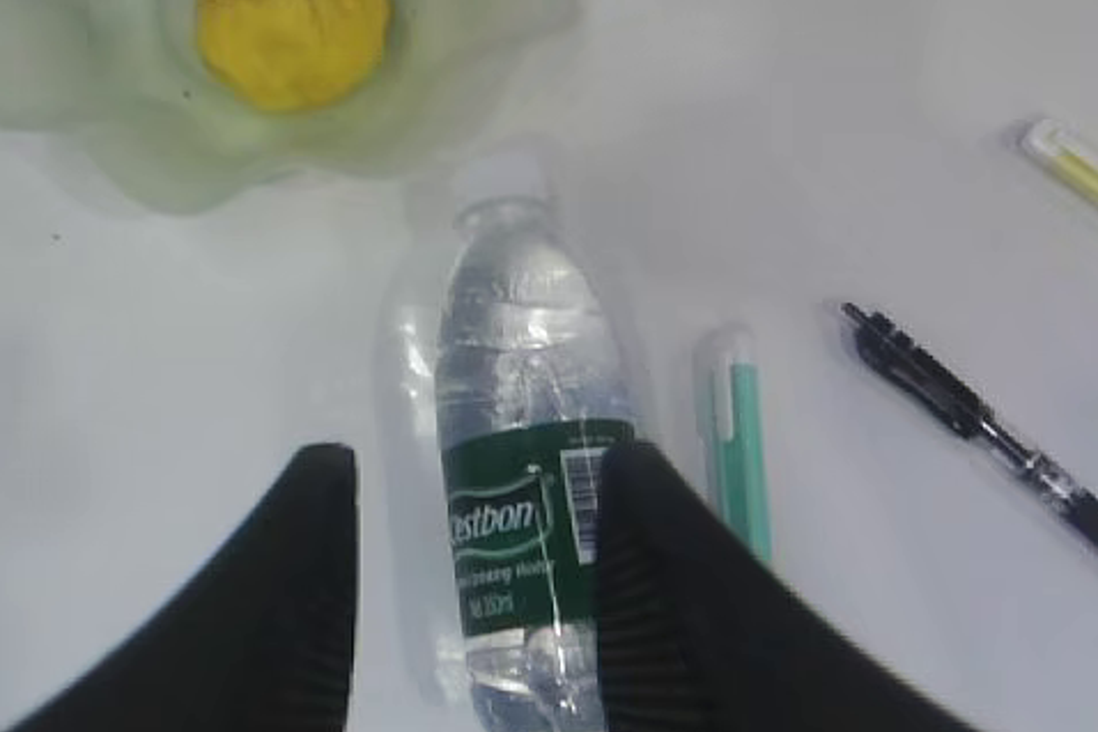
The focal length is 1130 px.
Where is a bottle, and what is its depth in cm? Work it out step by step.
Position in the image: (534, 402)
Edges: (441, 455), (633, 434)
Span in the image = √((633 - 441)² + (455 - 434)²) = 193 px
True span ≈ 5.7 cm
Distance from the camera = focal length × true span / span in the image = 1130 × 5.7 / 193 = 33.4 cm
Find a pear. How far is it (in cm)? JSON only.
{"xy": [295, 1], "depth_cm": 36.7}
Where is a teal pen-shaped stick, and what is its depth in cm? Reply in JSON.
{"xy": [738, 466], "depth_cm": 36.5}
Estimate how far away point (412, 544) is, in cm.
36.7
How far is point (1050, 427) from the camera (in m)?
0.380
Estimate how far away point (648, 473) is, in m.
0.109
